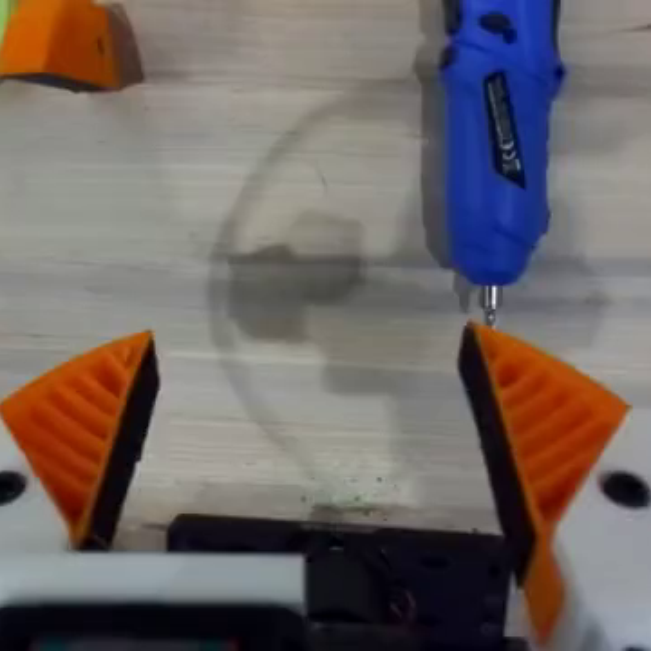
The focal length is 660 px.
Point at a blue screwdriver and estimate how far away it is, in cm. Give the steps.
Position in the image: (500, 64)
Edges: (445, 162), (547, 162)
Size in the image = 547 − 445 = 102 px
True size ≈ 4.5 cm
Distance from the camera = focal length × true size / size in the image = 660 × 4.5 / 102 = 29.1 cm
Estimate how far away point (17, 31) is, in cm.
26.0
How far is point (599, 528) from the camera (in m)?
0.10
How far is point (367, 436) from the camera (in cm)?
37.7
